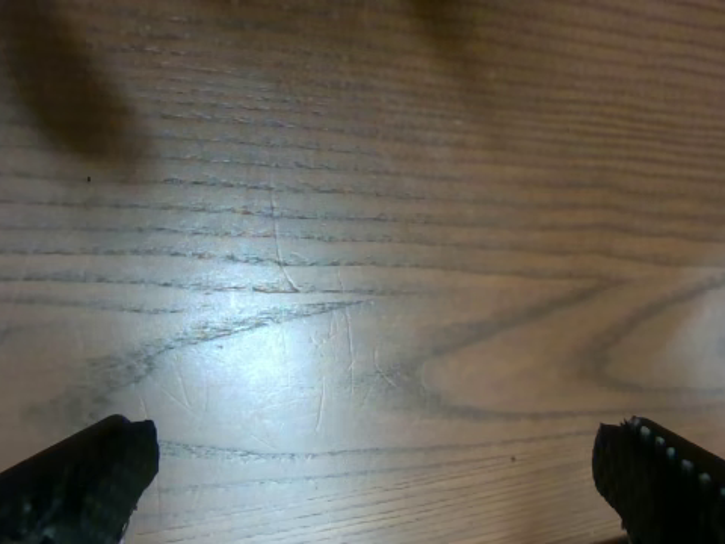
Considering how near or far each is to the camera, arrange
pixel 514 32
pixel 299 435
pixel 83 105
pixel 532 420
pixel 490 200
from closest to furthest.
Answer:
pixel 83 105 < pixel 514 32 < pixel 490 200 < pixel 299 435 < pixel 532 420

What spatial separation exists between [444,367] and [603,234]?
3.21 inches

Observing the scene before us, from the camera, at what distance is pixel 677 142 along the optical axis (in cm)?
17.9

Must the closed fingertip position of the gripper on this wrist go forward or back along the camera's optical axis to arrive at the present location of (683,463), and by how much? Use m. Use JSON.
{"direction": "back", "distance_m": 0.019}

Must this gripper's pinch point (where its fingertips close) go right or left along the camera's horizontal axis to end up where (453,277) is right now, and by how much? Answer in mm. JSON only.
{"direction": "right", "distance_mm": 31}

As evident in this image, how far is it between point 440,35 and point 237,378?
12.7 centimetres

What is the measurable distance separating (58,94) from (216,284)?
0.064 meters

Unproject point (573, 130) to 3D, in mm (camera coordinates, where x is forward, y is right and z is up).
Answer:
(163, 72, 48)

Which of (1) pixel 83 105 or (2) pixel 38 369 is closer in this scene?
(1) pixel 83 105

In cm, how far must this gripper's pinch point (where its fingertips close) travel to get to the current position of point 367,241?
7.9

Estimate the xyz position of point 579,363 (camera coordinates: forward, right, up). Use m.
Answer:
(0.220, 0.099, -0.042)

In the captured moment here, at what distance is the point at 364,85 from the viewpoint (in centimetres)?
13.8

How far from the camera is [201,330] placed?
159 mm

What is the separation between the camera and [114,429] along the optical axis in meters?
0.092

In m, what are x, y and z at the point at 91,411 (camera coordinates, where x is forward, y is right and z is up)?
(0.161, -0.088, -0.045)

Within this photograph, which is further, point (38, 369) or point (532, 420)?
point (532, 420)

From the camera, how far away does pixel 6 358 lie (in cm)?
14.5

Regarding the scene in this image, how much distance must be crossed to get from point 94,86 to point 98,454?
0.086m

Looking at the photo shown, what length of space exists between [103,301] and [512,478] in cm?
20.6

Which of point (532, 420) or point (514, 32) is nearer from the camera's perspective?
point (514, 32)

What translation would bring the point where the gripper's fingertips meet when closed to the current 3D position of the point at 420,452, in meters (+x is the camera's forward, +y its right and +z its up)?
(0.121, 0.023, -0.046)

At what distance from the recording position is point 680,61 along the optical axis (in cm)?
16.3

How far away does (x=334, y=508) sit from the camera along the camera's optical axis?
21.7 centimetres

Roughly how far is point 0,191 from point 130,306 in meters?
0.044

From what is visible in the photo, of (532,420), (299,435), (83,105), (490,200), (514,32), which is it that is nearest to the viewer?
(83,105)

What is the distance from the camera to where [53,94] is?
119 millimetres

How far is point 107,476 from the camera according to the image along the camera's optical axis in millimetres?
89
